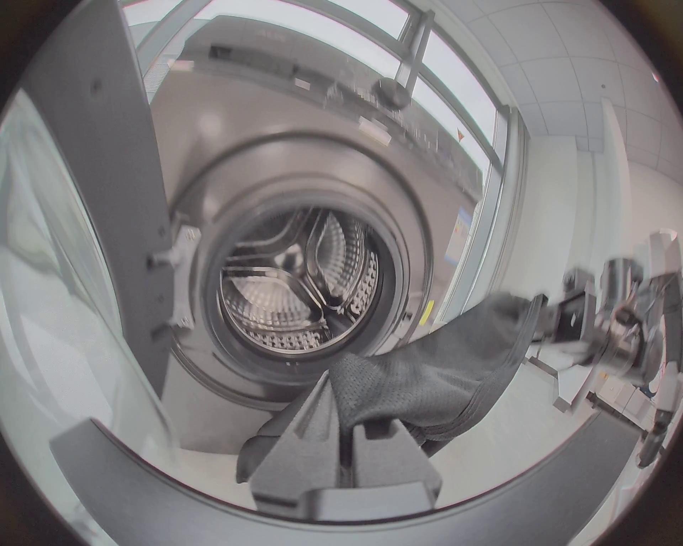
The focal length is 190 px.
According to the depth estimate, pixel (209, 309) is 8 inches from the camera.
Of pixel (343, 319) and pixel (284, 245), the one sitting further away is pixel (343, 319).
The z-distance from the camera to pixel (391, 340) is 14 inches.
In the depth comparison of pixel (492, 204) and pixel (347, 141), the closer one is pixel (347, 141).
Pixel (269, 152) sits 7 inches from the camera.
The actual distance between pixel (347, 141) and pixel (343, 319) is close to 19 inches.
